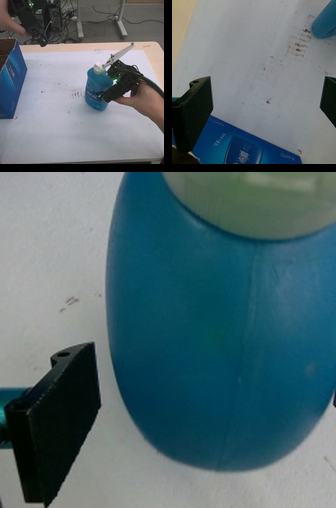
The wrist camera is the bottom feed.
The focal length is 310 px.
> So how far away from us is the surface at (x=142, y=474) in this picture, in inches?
Approx. 7.6 inches
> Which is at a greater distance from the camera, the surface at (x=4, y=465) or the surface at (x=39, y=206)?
The surface at (x=39, y=206)
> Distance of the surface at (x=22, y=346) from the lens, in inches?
Approx. 8.7 inches
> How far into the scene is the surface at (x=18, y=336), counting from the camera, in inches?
Approx. 8.8 inches
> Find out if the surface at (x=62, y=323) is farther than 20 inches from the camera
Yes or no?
No
